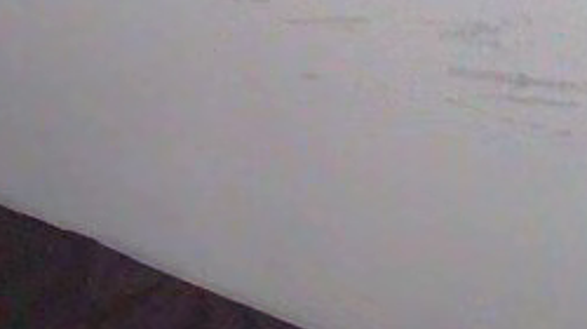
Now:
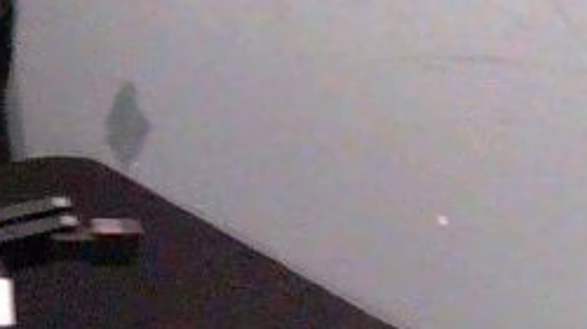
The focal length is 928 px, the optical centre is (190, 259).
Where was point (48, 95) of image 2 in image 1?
out of view
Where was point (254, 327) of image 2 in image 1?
out of view
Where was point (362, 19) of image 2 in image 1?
out of view
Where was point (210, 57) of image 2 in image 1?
out of view
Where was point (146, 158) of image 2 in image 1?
out of view
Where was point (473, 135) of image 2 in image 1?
[57, 43]
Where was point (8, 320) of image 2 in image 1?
out of view
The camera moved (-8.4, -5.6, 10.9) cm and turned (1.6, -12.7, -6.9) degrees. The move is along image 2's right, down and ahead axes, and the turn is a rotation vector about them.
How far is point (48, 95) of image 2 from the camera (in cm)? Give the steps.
Same point in image 1: out of view, so can't triangulate
Estimated depth ≈ 87.5 cm
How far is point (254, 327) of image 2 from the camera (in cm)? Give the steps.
Same point in image 1: out of view, so can't triangulate
Estimated depth ≈ 55.0 cm
